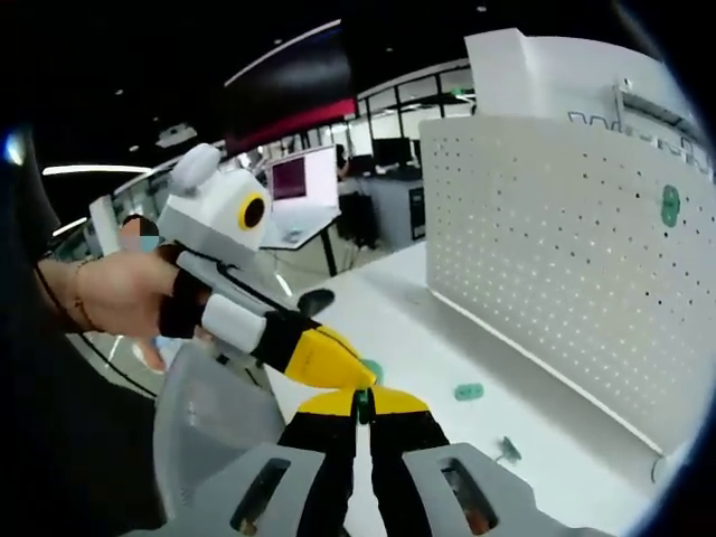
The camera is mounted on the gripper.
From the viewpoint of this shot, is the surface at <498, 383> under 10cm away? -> no
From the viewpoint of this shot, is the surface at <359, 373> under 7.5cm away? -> no
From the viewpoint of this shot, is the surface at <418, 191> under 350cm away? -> yes
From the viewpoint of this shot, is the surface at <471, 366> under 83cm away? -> yes
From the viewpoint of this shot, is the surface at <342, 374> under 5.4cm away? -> no
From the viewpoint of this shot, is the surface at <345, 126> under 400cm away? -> no
